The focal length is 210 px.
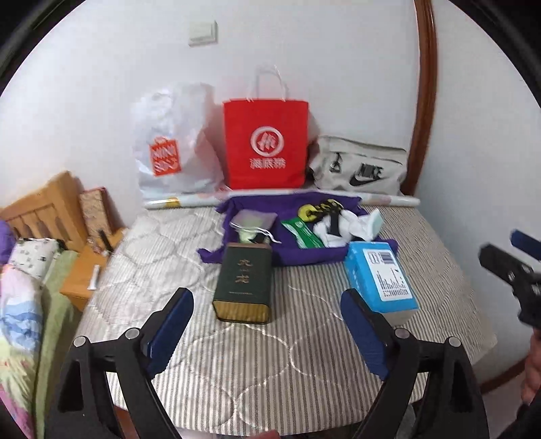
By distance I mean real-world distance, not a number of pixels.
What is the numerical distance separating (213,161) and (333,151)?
35.2cm

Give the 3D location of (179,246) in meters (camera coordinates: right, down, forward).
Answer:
(-0.198, 0.025, 0.436)

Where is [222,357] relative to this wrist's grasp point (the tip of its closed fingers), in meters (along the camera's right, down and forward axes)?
(-0.064, 0.141, 0.126)

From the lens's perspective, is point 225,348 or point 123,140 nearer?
point 225,348

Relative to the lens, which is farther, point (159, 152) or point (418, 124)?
point (418, 124)

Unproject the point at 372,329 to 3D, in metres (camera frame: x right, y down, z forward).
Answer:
(0.045, 0.041, 0.074)

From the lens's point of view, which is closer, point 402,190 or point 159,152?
point 159,152

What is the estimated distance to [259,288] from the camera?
0.280m

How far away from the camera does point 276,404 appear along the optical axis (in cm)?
20.3

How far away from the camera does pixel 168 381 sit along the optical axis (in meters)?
0.215

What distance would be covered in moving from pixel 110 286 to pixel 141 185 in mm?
323

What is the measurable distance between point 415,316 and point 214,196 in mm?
544

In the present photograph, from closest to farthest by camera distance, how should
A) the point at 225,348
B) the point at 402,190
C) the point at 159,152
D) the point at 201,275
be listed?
1. the point at 225,348
2. the point at 201,275
3. the point at 159,152
4. the point at 402,190

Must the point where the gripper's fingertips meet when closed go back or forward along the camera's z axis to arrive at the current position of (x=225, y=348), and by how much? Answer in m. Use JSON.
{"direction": "forward", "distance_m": 0.137}

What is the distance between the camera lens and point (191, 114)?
17.19 inches

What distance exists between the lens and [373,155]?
0.550 m

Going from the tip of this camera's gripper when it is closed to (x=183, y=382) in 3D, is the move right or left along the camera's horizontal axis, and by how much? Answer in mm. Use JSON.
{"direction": "left", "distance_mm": 117}

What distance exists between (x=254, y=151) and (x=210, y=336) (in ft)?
1.533

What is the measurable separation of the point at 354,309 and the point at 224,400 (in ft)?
0.767

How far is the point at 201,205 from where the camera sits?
541 millimetres

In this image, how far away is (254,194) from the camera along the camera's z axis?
53.4 cm

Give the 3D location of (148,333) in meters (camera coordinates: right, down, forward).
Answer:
(-0.049, 0.041, 0.069)

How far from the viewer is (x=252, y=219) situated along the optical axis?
0.455 meters

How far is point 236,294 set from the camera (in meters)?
0.270

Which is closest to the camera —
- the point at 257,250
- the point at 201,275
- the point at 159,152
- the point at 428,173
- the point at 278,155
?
the point at 257,250

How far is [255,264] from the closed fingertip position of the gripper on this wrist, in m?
0.186

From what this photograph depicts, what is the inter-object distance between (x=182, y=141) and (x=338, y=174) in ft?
1.443
